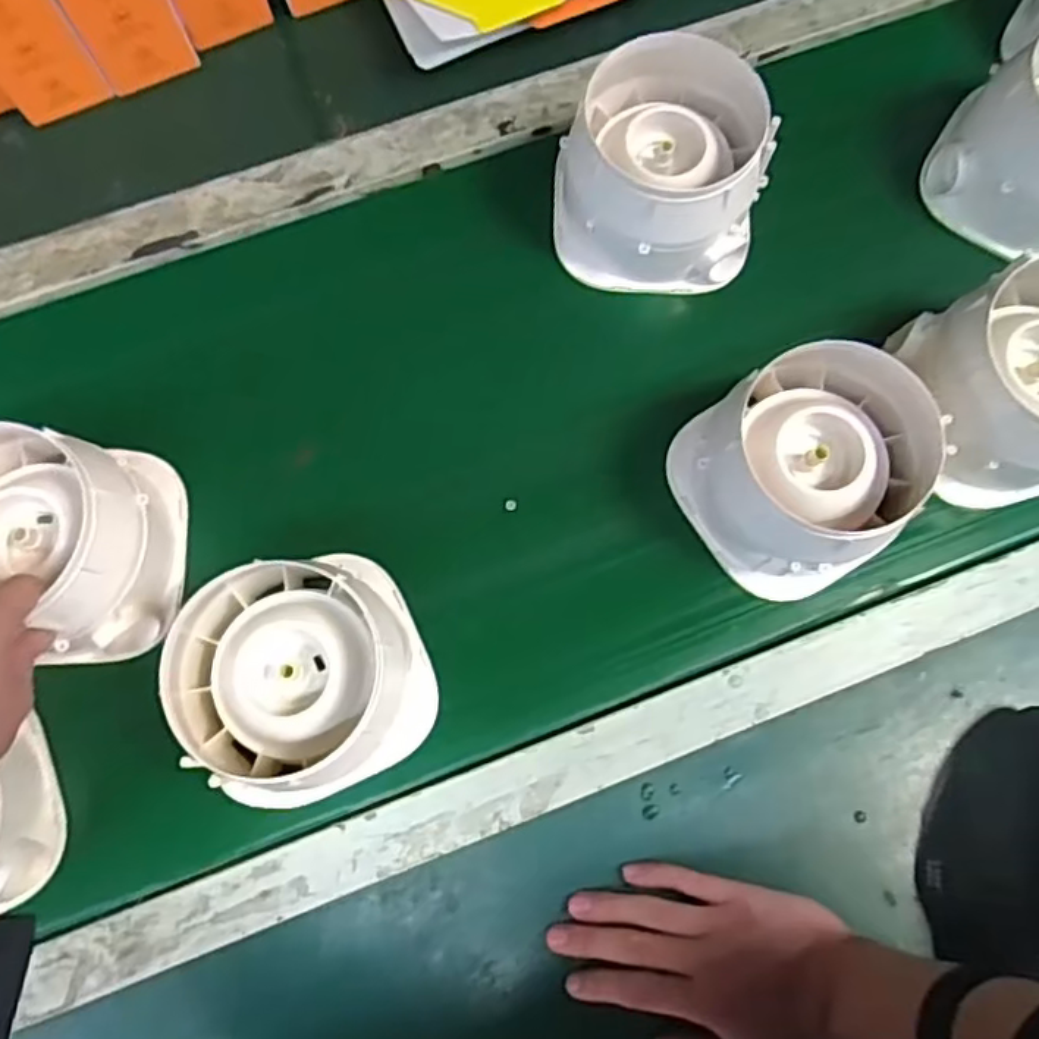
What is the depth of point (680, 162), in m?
0.507
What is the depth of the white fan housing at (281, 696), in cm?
47.8
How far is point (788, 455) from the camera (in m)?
0.459
